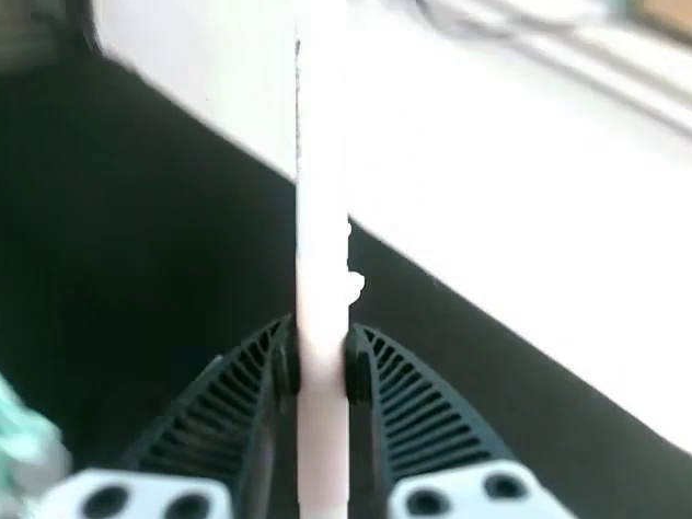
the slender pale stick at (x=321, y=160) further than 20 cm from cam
No
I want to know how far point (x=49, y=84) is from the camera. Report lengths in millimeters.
626 mm
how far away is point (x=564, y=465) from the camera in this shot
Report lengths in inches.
16.1 in
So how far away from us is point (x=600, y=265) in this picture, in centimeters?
40.2 cm
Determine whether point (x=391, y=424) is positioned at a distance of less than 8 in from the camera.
Yes
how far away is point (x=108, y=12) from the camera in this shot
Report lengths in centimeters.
64.6 cm
